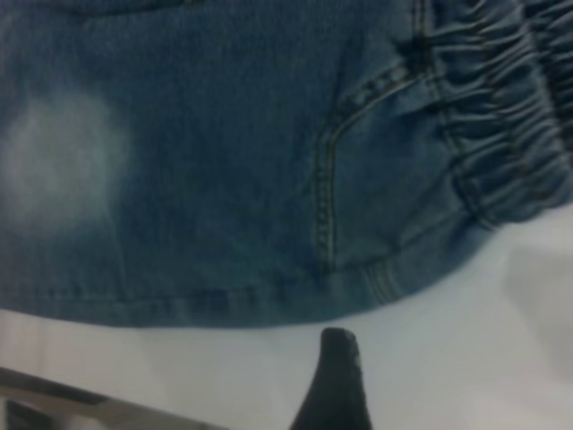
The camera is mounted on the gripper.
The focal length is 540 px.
Query: Is the distance from the camera to the waistband at pixel (500, 134) greater than the distance to the spot at (168, 401)?
1) Yes 2) No
Result: 2
Query: Is the distance from the camera to the spot at (372, 337) greater than the distance to the spot at (204, 413)?
1) No 2) Yes
Result: 1
Query: Is the distance from the camera to the spot at (534, 121) greater than the distance to the spot at (123, 203)?
1) Yes 2) No
Result: 2
